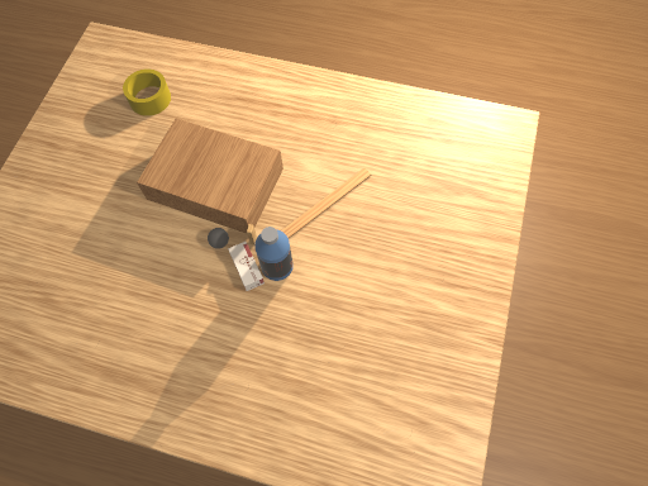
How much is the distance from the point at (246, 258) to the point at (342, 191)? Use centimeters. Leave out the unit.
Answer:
25.5
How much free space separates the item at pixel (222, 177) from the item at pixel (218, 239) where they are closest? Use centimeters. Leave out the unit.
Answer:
1.7
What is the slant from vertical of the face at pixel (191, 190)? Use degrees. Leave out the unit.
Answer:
90
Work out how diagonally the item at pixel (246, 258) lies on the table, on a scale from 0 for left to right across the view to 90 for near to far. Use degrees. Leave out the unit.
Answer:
65
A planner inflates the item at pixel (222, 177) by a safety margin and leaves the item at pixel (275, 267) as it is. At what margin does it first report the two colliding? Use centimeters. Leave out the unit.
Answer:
5.7
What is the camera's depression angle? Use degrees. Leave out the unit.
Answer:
64
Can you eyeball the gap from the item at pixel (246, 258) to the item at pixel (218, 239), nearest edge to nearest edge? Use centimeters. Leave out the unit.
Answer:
1.4
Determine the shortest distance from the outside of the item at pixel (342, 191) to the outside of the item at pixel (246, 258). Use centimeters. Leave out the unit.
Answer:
4.5
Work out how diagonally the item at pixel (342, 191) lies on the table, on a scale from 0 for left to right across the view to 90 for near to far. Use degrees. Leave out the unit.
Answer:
41
